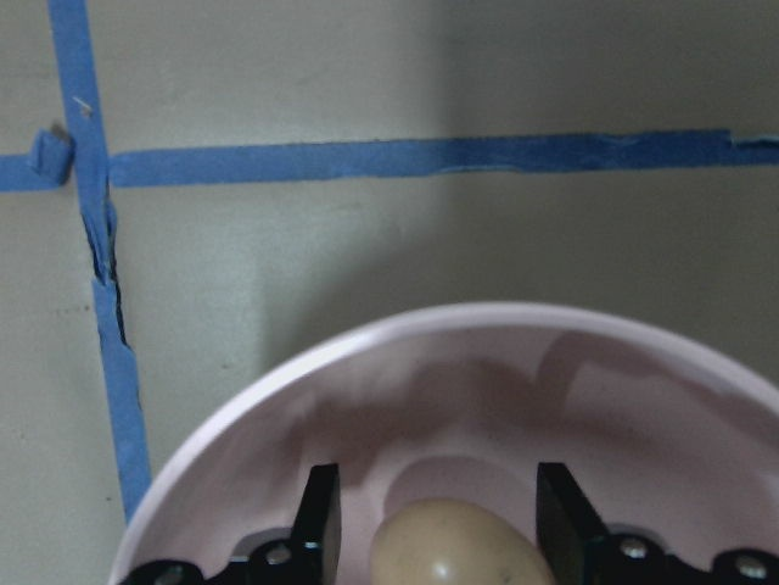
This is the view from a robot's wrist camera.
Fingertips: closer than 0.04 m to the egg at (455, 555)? Yes
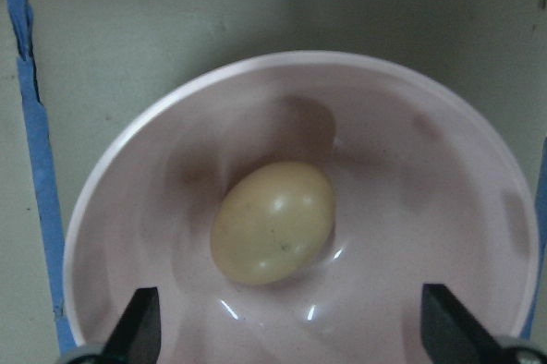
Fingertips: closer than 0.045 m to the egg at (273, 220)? Yes
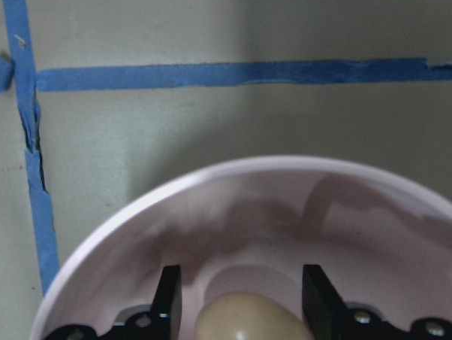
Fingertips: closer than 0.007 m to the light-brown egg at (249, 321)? No
